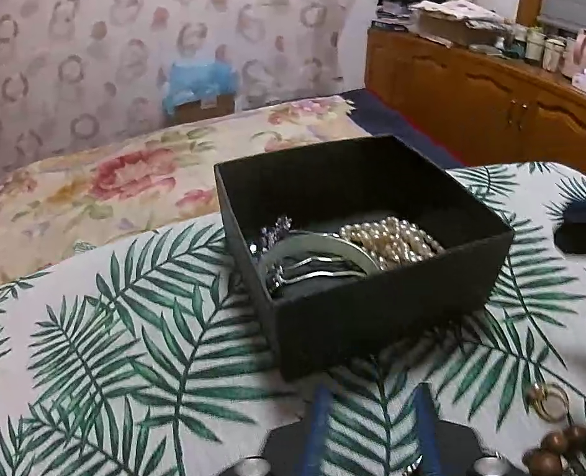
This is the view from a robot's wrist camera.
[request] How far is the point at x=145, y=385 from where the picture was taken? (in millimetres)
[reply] 175 millimetres
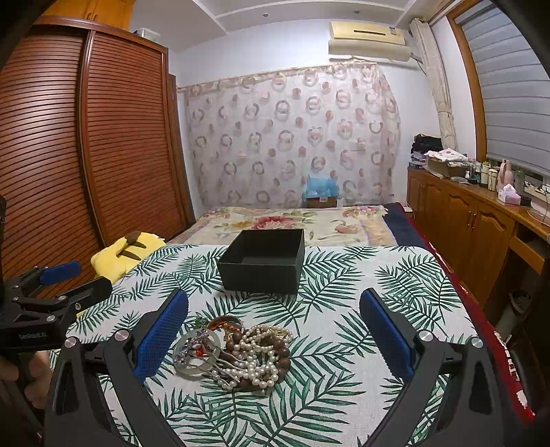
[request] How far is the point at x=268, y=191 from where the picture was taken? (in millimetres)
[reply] 2260 millimetres
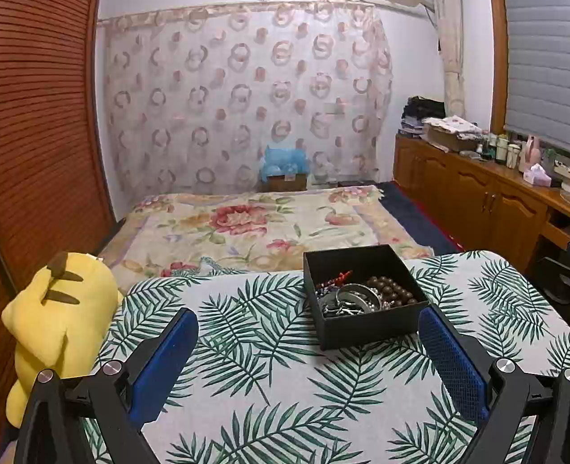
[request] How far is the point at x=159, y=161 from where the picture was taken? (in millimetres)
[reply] 1969 millimetres
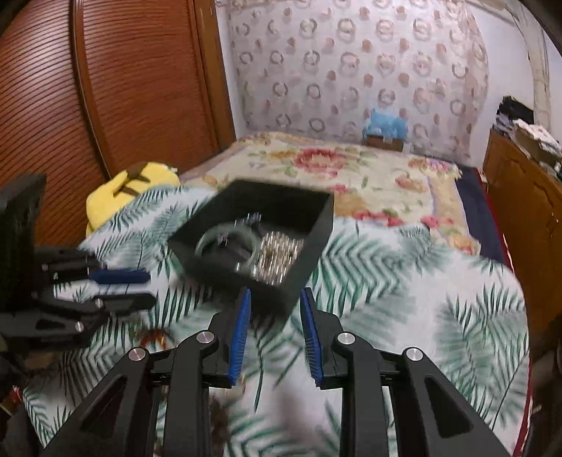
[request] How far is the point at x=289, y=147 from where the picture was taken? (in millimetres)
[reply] 1254 millimetres
